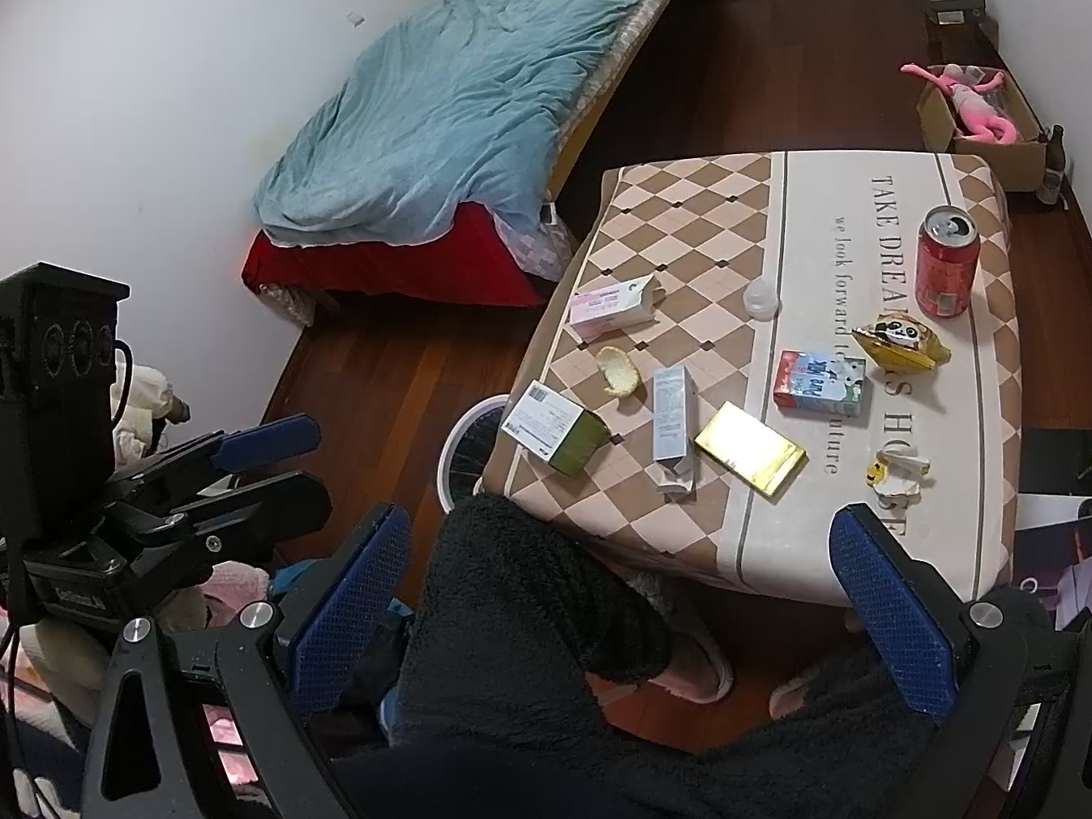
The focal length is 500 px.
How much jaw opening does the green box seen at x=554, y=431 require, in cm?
Best guess: 8.1 cm.

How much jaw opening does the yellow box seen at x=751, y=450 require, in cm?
Best guess: 6.7 cm.

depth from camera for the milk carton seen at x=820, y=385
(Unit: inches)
About 21.0 in.

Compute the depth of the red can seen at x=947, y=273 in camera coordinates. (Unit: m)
0.452 m from the camera.

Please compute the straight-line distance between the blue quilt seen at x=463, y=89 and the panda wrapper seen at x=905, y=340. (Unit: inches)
That's roughly 47.7 in.

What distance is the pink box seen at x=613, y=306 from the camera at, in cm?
Roughly 70.9 cm from the viewpoint.

